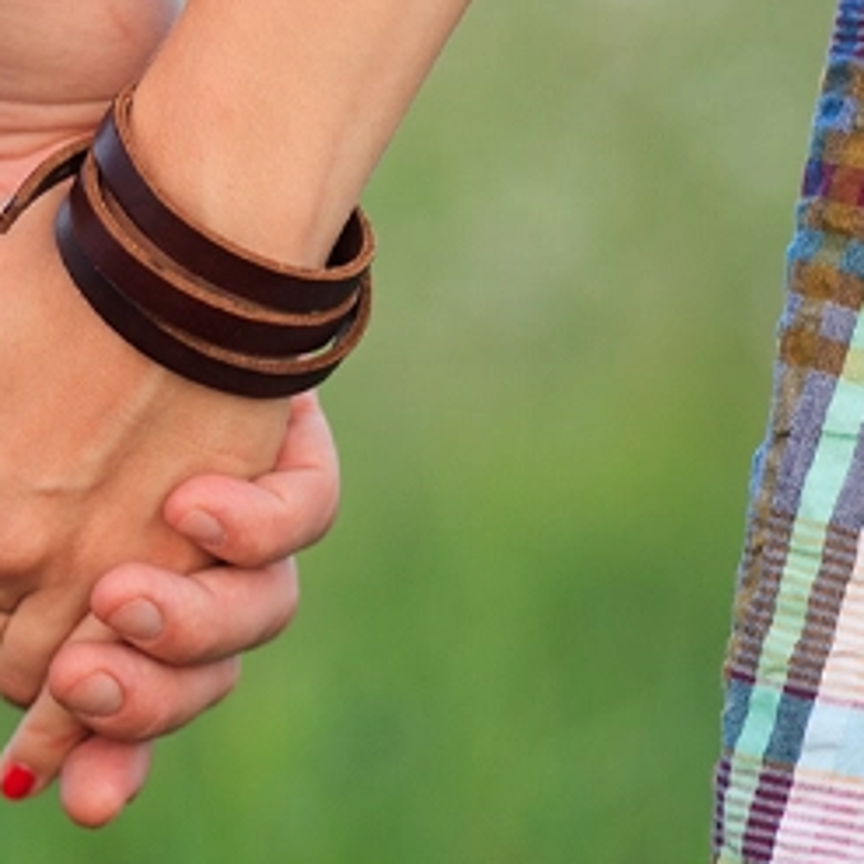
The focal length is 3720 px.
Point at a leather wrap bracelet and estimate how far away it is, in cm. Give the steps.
Position in the image: (197, 278)
Endpoints: (22, 183), (344, 355)
Size in pixels = √((344 - 22)² + (355 - 183)²) = 365 px
Real size ≈ 7.8 cm
Distance from the camera = focal length × real size / size in pixels = 3720 × 7.8 / 365 = 79.5 cm
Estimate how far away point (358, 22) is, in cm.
76.2
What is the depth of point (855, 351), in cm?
71.1
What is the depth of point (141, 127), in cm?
79.5
